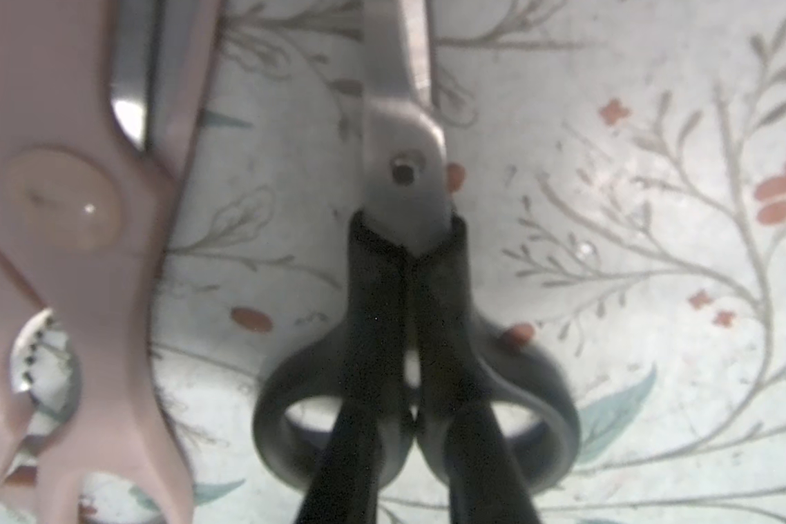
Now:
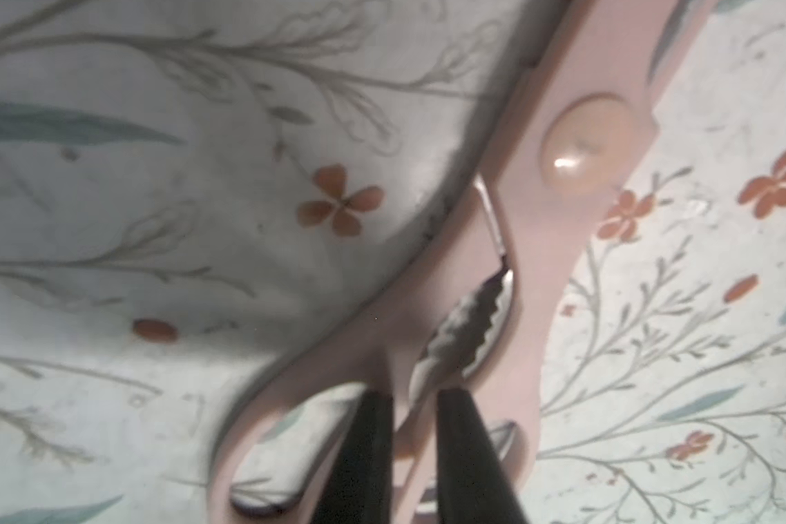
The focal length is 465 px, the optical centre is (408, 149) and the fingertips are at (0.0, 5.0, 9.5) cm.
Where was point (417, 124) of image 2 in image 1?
[493, 86]
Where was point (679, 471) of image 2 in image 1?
out of view
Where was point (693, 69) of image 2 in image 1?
out of view
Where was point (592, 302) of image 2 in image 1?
[759, 309]
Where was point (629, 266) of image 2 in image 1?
out of view
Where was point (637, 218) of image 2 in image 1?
out of view
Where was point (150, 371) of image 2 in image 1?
[252, 359]
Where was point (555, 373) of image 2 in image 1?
[713, 398]
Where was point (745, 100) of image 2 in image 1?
out of view
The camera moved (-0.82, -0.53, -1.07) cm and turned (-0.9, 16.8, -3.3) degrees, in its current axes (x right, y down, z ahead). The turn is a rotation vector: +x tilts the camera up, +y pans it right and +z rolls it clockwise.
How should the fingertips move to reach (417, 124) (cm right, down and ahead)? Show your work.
Match in image 1: (493, 86)
Lens distortion: small
Corrected for the turn = (493, 86) rotated by (0.9, -16.8, 3.3) degrees = (359, 80)
Disparity in x = 359 - 417 = -58 px
Pixels from centre = 359 - 408 = -49 px
Depth = (focal length * move right - pixels from centre * move ahead) / disparity = (465 * (-0.82) - (-49) * (-1.07)) / (-58) = (-381.3 - 52.43) / (-58) = -433.73 / (-58) = 7.5 cm
Right of the camera = (x - centre x) * depth / focal length = (417 - 408) * 7.5 / 465 = 0.1 cm
Down from the camera = (y - centre y) * depth / focal length = (124 - 149) * 7.5 / 465 = -0.4 cm
From the fingertips = (right, down, depth) - fingertips = (0.1, -0.4, 7.5) - (0.0, 5.0, 9.5) = (0.1, -5.4, -2.0) cm
Between the fingers? no
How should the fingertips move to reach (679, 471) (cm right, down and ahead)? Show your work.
Match in image 1: out of view, so can't triangulate
Depth by eye: about 15.4 cm
Right of the camera: about 9.0 cm
Down from the camera: about 10.0 cm
From the fingertips = (right, down, depth) - fingertips = (9.0, 10.0, 15.4) - (0.0, 5.0, 9.5) = (9.0, 5.0, 5.9) cm
Between the fingers? no
